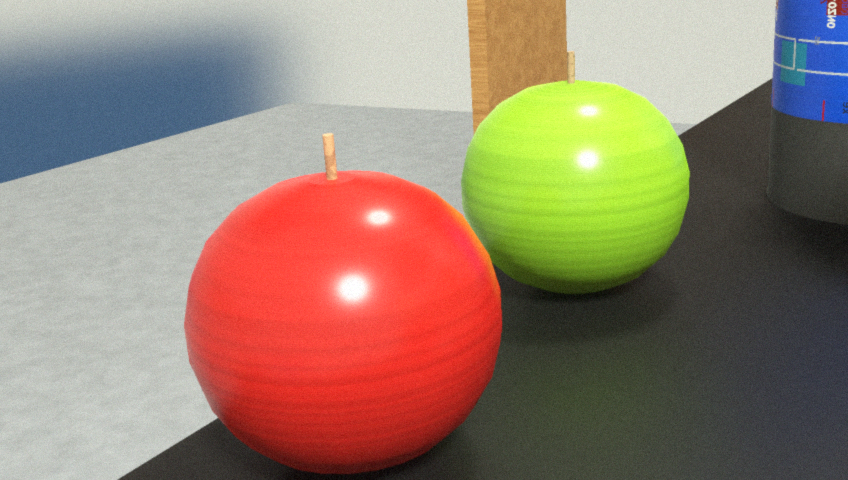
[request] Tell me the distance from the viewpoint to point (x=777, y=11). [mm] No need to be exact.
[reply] 399 mm
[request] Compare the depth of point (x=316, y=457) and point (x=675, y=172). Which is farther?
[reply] point (x=675, y=172)
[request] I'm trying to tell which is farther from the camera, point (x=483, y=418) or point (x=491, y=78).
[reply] point (x=491, y=78)
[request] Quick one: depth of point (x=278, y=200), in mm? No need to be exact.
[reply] 215 mm
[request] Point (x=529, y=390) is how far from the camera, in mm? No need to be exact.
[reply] 267 mm
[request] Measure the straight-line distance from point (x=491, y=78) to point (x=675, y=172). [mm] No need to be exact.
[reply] 1597 mm
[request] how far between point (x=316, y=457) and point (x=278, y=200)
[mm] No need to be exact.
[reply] 56 mm
